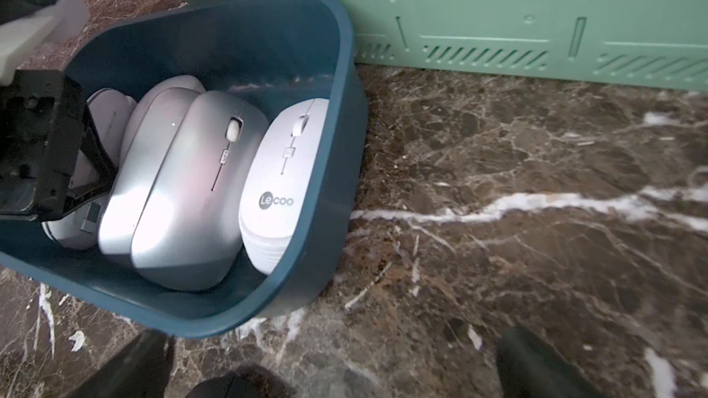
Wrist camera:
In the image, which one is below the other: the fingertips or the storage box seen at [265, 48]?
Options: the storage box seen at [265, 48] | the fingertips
the fingertips
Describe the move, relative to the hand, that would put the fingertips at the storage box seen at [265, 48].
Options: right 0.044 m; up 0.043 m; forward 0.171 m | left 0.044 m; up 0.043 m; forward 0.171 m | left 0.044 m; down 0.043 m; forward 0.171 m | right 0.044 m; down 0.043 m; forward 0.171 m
left 0.044 m; up 0.043 m; forward 0.171 m
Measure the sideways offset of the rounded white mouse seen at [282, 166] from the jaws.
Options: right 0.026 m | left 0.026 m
left 0.026 m
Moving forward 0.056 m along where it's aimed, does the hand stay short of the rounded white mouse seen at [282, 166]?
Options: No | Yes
Yes
